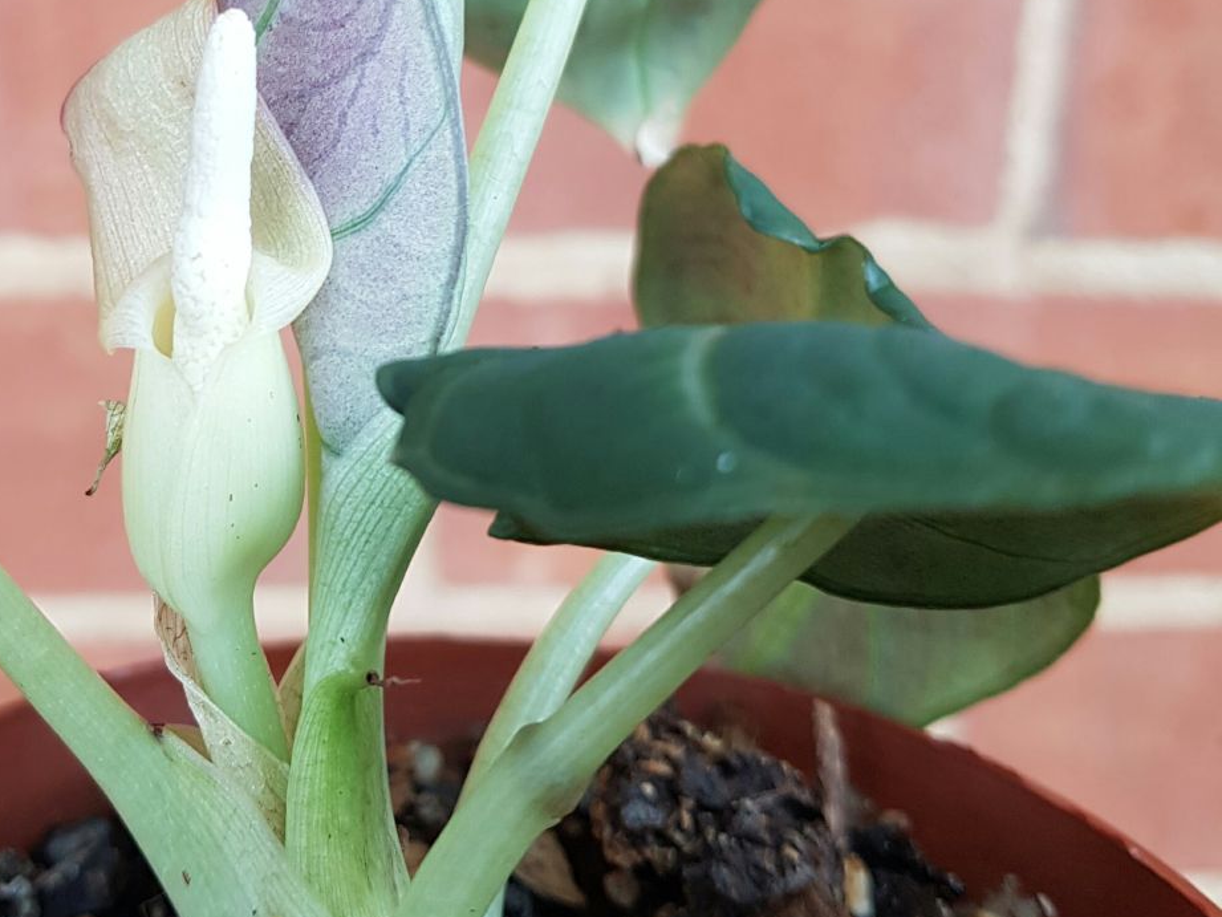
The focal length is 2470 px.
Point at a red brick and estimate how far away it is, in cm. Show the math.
Position in the image: (835, 88)
Edge pixels: (516, 211), (1017, 20)
Span in pixels = sqrt((1017 - 516)^2 + (211 - 20)^2) = 536 px
Real span: about 9.9 cm
Depth = focal length * real span / span in pixels = 2470 * 9.9 / 536 = 45.6 cm
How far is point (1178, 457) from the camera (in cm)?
21.0
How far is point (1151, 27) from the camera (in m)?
0.453
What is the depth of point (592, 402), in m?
0.216
